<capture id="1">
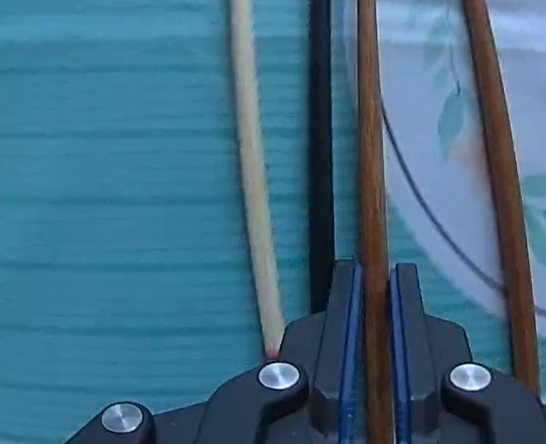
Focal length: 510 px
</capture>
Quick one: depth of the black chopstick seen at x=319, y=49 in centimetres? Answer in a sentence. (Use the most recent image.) It's 12.9 cm away.
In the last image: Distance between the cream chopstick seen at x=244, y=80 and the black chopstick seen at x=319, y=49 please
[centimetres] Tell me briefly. Just about 2.2 cm.
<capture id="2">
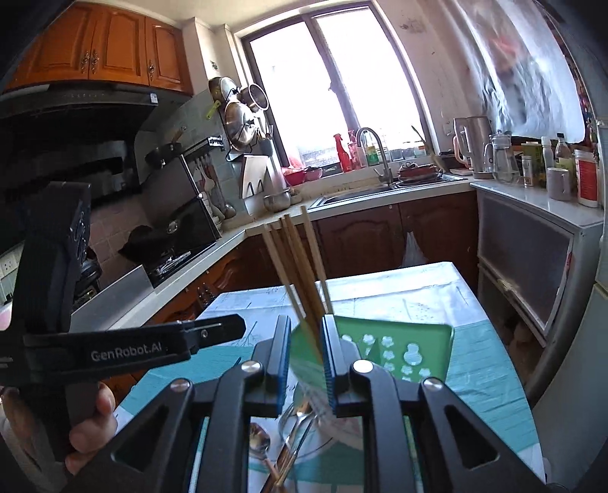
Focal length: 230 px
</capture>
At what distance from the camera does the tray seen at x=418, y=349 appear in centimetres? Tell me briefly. 14.3 cm, roughly.
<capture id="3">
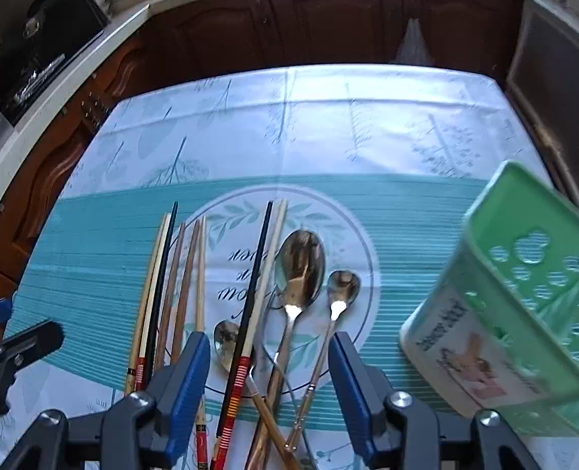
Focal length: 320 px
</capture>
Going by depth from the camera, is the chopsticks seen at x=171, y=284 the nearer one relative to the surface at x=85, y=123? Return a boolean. true
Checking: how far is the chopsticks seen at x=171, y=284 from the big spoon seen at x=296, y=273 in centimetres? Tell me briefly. roughly 10.6 cm
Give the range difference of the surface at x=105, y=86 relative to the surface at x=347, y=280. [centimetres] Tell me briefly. About 34.1 cm further away.
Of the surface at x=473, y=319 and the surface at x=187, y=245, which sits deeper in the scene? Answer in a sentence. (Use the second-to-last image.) The surface at x=187, y=245, it's more distant.
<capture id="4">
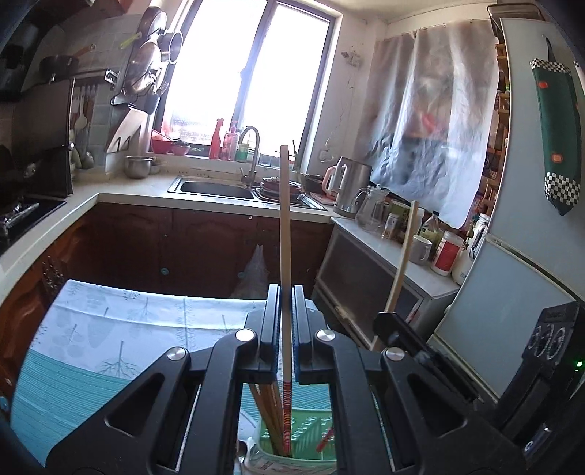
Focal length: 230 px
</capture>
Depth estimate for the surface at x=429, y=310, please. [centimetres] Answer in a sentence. I'd estimate 54.2 cm.
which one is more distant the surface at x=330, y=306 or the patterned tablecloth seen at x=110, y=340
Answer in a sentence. I think the surface at x=330, y=306.
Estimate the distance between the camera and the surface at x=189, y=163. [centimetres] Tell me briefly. 113.9 cm or so.
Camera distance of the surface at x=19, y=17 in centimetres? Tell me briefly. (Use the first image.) Somewhere near 12.2 cm.
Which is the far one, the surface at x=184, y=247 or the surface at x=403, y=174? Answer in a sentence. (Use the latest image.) That's the surface at x=403, y=174.
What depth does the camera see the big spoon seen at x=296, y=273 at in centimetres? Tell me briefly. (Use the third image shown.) 22.2 cm or so.
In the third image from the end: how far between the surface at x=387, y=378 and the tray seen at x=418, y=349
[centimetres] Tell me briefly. 9.4 cm or so.
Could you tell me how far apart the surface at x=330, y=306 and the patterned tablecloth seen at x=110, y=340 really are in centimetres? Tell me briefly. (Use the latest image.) About 83.5 cm, straight-line.
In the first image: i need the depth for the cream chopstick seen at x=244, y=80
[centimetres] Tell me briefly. Roughly 12.8 cm.
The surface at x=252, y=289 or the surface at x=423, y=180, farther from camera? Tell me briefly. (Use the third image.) The surface at x=423, y=180.
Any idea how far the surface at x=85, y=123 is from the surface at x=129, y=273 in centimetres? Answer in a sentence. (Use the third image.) That's roughly 45.1 cm.
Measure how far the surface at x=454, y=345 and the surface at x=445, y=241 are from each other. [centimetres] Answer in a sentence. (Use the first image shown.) I get 5.5 cm.
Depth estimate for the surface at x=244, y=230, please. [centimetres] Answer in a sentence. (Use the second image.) The camera is 100.9 cm from the surface at x=244, y=230.
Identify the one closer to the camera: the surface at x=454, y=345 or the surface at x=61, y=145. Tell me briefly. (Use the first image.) the surface at x=454, y=345
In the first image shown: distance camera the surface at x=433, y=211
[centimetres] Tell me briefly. 13.7 cm, roughly.
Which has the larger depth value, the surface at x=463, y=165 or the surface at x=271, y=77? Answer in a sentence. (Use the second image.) My answer is the surface at x=271, y=77.
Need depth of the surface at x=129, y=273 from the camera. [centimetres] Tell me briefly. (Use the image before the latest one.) 27.5 cm or so.
